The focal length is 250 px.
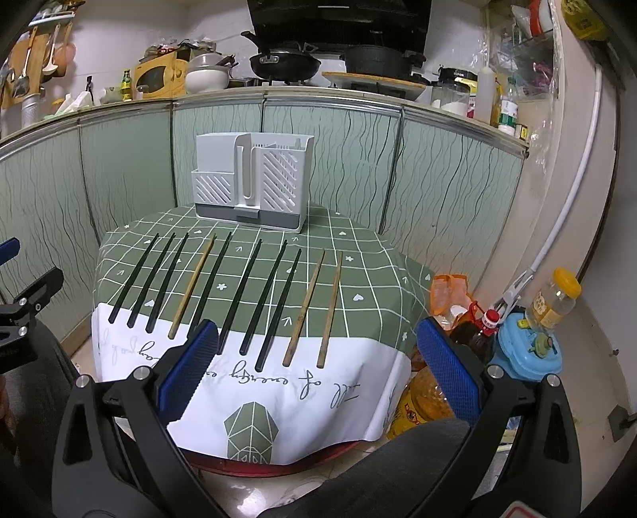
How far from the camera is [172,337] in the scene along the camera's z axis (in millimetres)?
240

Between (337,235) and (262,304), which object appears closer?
(262,304)

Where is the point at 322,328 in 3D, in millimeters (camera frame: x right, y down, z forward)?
(8, 89, 286)

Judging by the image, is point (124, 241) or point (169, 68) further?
point (169, 68)

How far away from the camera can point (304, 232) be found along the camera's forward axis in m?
0.492

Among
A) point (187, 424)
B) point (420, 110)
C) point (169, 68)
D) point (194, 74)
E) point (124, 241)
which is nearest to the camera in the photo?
point (187, 424)

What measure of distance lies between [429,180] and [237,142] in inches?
22.07

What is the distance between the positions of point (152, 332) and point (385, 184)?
0.717m

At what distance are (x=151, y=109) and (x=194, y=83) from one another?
19.7cm

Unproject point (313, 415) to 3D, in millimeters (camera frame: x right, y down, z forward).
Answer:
(-2, 155, 200)

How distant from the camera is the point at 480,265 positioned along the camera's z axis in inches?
29.55

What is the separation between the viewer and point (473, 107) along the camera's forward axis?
58.0 centimetres

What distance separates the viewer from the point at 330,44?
91.2 cm

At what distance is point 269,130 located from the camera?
737 millimetres

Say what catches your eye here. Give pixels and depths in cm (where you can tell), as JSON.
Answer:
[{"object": "yellow-lidded jar", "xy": [557, 299]}, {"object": "white utensil holder", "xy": [251, 183], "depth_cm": 43.7}, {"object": "green checked cloth", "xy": [378, 279], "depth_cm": 38.1}]

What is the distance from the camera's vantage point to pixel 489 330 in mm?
491

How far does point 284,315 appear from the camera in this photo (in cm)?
30.0

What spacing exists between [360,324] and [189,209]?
48.1cm
